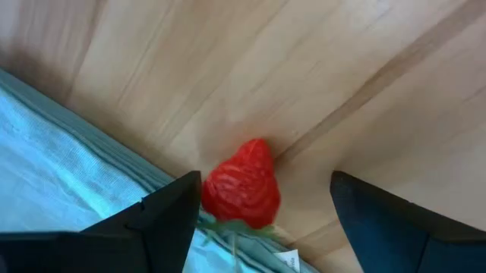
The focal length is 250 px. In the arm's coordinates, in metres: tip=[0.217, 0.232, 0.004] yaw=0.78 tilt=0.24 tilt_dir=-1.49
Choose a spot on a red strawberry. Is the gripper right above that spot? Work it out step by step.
Red strawberry: pixel (241, 188)
Where the gripper would land: (267, 182)
Offset right in the picture ≈ -0.009 m
Offset up in the picture ≈ 0.011 m (measured parallel to the ground, though from here the point appears below the landing spot)
Picture right, in the arm's axes = (cos(yaw), sin(yaw)) = (cos(0.78), sin(0.78)) = (0.711, 0.703)
Picture up, in the arm's axes = (-sin(yaw), cos(yaw)) = (-0.703, 0.711)
Move = offset right * picture right + offset up * picture up = -0.009 * (0.711, 0.703) + 0.011 * (-0.703, 0.711) = (-0.014, 0.001) m
Goal = tip + move = (0.217, 0.232) + (-0.014, 0.001) = (0.203, 0.233) m
Length of the move = sqrt((-0.014)^2 + 0.001^2) = 0.014 m
Lined up (within 0.02 m)? 0.014 < 0.02, so yes
